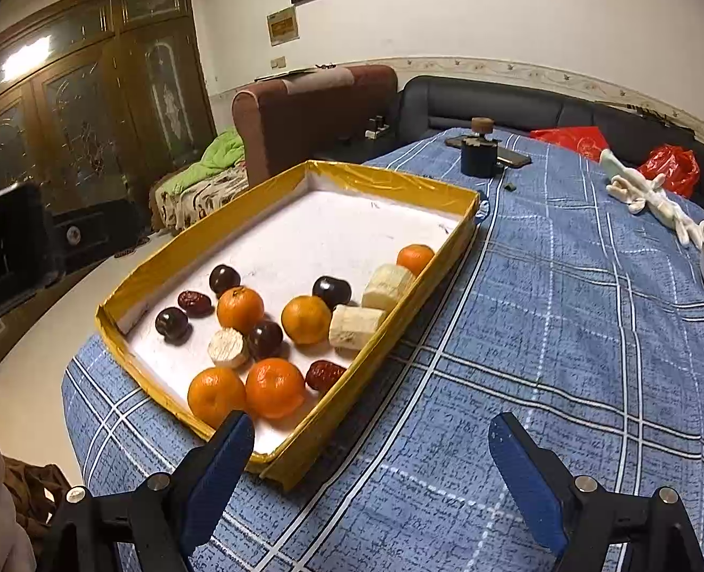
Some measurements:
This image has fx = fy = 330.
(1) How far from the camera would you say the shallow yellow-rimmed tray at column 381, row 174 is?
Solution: 37.0 centimetres
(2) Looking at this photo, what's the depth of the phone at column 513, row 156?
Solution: 51.4 centimetres
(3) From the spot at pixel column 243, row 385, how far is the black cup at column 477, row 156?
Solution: 44.4 centimetres
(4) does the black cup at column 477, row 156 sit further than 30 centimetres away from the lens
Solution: Yes
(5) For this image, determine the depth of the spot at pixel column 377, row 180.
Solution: 37.5 centimetres
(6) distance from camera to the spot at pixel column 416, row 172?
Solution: 45.6 centimetres
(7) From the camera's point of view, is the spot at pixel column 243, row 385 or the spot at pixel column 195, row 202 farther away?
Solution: The spot at pixel column 195, row 202
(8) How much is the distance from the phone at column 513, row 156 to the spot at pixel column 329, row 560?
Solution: 62.6 centimetres
